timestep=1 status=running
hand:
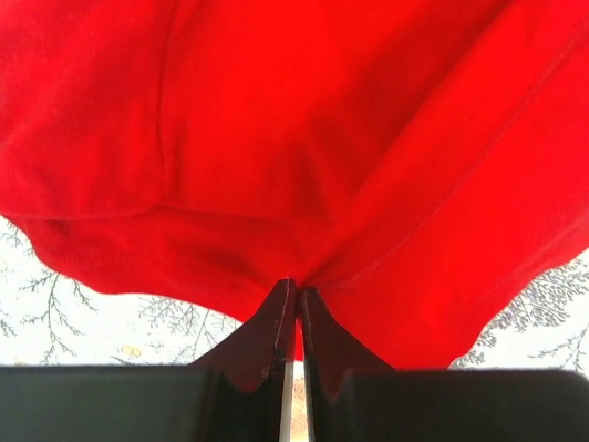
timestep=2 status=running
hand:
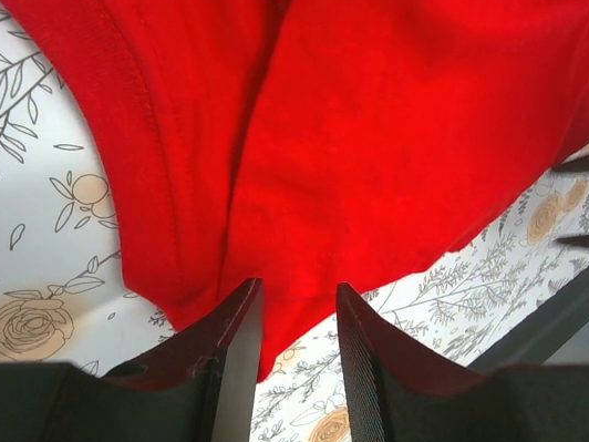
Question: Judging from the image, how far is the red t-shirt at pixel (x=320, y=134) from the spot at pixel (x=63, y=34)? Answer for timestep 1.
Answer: approx. 0.109 m

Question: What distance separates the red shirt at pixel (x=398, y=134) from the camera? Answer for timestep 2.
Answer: approx. 0.176 m

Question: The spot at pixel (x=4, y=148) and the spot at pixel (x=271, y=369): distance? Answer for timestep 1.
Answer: approx. 0.178 m

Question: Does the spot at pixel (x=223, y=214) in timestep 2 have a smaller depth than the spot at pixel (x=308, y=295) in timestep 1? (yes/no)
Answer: no

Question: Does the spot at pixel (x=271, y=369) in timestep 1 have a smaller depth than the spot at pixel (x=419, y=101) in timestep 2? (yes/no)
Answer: yes

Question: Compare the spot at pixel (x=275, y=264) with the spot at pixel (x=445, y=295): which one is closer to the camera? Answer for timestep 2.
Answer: the spot at pixel (x=275, y=264)

